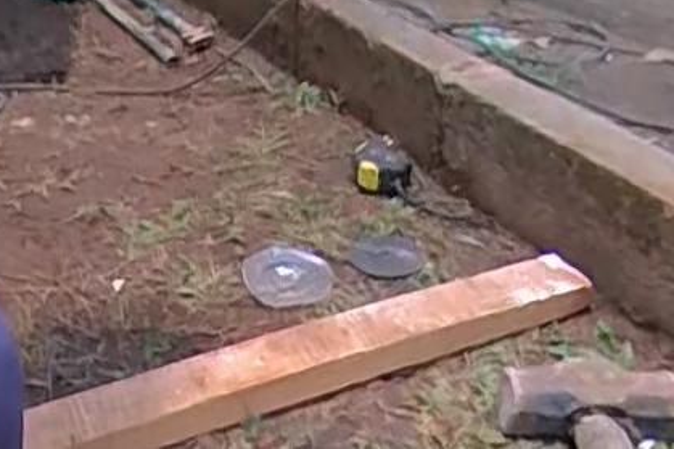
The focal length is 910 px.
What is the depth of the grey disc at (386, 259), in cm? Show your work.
Edge pixels: (348, 259), (424, 254)
Physical span ≈ 7.9 cm
Span in the image = √((424 - 348)² + (259 - 254)²) = 76 px
Depth = focal length × physical span / span in the image = 910 × 7.9 / 76 = 94.6 cm
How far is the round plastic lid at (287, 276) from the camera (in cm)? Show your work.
Edge pixels: (241, 276), (334, 276)
Physical span ≈ 9.3 cm
Span in the image = 334 - 241 = 93 px
Depth = focal length × physical span / span in the image = 910 × 9.3 / 93 = 91.0 cm
